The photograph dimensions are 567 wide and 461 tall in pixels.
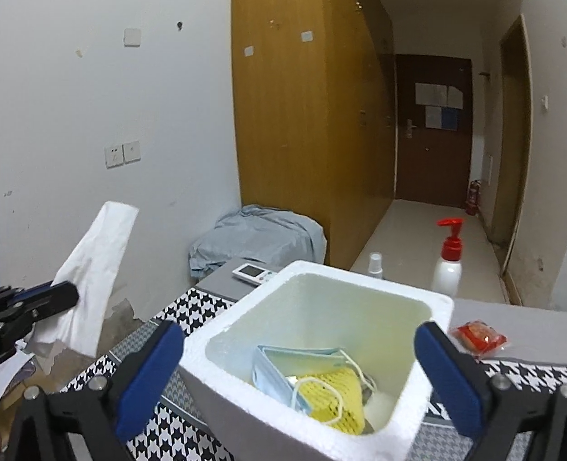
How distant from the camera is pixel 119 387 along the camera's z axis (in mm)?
65

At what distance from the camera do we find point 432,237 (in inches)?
98.30

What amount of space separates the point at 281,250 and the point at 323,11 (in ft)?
4.05

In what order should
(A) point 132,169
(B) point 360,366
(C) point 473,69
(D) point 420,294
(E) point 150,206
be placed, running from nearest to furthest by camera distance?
1. (D) point 420,294
2. (B) point 360,366
3. (A) point 132,169
4. (E) point 150,206
5. (C) point 473,69

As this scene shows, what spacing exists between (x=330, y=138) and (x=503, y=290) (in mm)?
1662

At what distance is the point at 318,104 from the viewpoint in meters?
1.30

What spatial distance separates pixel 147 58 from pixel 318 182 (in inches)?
42.37

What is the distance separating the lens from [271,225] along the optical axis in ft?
4.93

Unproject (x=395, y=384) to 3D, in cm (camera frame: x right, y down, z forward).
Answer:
(12.1, 16.8, 25.4)

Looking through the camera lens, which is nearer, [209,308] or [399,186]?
[209,308]

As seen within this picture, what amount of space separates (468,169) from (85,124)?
3.91 m

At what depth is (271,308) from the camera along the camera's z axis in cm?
25.8

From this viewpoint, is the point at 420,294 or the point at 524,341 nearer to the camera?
the point at 420,294

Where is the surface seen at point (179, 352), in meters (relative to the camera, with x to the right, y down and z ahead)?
(-0.044, 0.050, 0.103)

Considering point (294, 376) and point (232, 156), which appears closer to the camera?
point (294, 376)

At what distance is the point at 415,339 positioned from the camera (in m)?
0.10

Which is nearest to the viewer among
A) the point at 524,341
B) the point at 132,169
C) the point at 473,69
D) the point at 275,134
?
the point at 524,341

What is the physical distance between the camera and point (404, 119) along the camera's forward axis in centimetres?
326.7

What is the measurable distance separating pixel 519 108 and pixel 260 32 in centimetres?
224.5

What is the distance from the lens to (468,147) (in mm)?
2944

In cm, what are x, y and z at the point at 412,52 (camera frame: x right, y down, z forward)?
(165.7, -239.0, 285.7)

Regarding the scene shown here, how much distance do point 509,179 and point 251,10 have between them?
8.275 feet

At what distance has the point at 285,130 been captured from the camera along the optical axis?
4.739 ft
